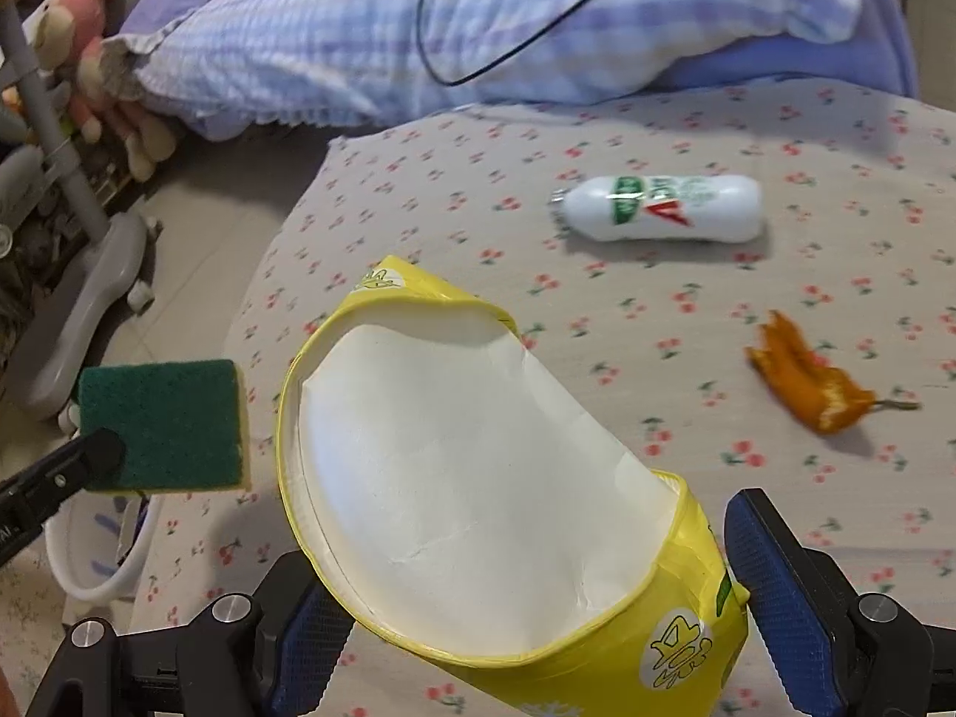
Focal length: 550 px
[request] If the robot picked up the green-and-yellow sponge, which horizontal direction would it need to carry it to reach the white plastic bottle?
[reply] right
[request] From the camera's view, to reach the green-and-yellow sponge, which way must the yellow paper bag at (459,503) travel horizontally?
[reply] left
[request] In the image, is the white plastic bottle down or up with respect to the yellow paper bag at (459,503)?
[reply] up
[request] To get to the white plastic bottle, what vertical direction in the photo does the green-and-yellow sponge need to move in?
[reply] up
